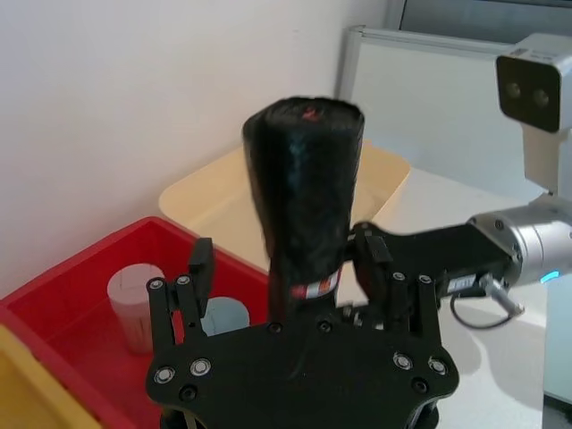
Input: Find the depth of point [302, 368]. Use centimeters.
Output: 10.0 centimeters.
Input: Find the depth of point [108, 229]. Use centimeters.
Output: 46.1 centimeters.
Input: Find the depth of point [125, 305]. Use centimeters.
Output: 30.7 centimeters.
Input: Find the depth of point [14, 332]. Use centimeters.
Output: 29.0 centimeters.
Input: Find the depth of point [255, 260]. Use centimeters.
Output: 48.1 centimeters.
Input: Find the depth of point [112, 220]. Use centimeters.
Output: 46.1 centimeters.
